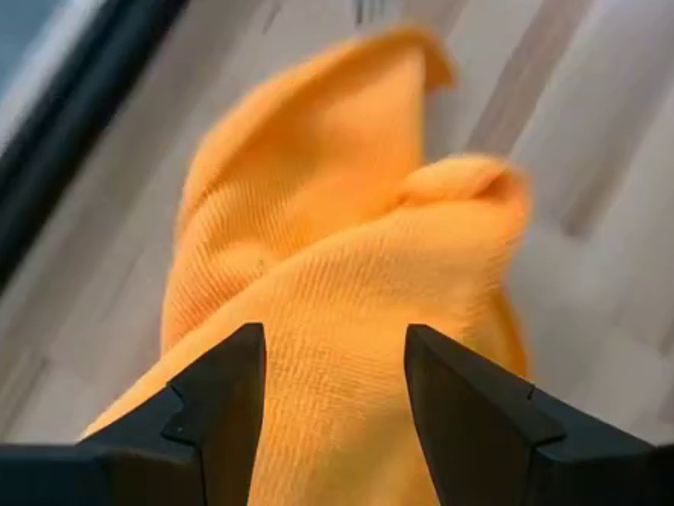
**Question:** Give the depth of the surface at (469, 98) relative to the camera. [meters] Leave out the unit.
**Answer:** 0.197

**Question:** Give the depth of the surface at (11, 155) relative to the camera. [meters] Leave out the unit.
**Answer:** 0.166

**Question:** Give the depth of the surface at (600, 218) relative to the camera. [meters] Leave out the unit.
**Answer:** 0.196

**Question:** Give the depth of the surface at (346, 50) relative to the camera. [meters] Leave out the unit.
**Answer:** 0.167

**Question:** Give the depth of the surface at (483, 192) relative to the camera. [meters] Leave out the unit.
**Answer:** 0.151

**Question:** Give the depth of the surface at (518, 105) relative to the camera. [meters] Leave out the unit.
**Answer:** 0.198

